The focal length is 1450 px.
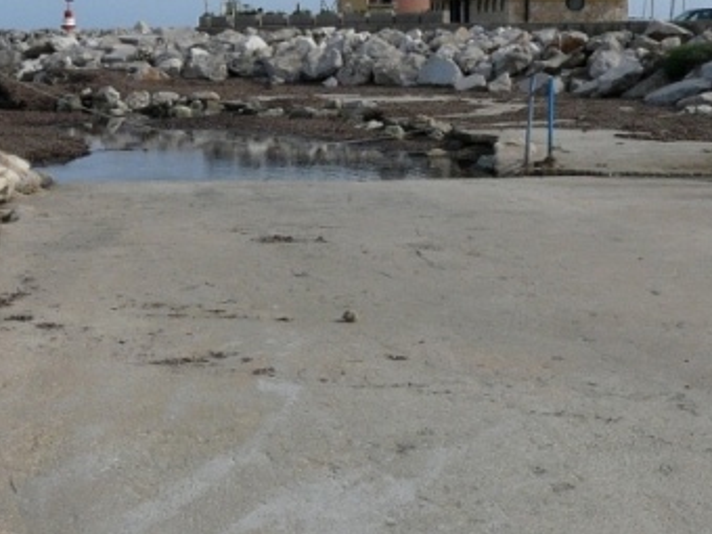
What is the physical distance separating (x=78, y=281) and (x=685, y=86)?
21.3 metres

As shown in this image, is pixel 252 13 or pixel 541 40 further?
pixel 252 13

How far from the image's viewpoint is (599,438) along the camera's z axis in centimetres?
571

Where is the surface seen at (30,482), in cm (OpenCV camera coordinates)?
(-117, 78, 520)

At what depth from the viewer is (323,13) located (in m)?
66.3

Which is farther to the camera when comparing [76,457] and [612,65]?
[612,65]

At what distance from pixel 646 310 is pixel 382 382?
2.24 meters

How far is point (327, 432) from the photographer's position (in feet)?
19.0

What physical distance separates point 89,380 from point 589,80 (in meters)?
28.1

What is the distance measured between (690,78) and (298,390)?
2435 centimetres

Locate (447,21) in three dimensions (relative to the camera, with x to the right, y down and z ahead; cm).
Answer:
(364, -976, 5820)

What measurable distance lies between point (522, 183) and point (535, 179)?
0.72 metres

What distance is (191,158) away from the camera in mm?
21620

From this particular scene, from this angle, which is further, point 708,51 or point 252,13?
point 252,13

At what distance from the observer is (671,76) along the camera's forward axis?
3054 centimetres

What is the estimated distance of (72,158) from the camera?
66.5 feet

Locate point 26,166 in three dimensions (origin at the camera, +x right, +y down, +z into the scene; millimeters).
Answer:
(-3292, -999, 14563)

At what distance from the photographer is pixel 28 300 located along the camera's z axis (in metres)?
8.35

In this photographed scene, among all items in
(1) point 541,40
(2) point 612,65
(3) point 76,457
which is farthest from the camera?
(1) point 541,40

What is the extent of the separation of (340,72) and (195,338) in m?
32.7

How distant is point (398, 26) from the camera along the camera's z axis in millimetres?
58662

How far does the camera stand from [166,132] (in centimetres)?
2618

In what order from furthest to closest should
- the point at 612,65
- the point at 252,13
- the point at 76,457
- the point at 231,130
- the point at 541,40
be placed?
the point at 252,13
the point at 541,40
the point at 612,65
the point at 231,130
the point at 76,457
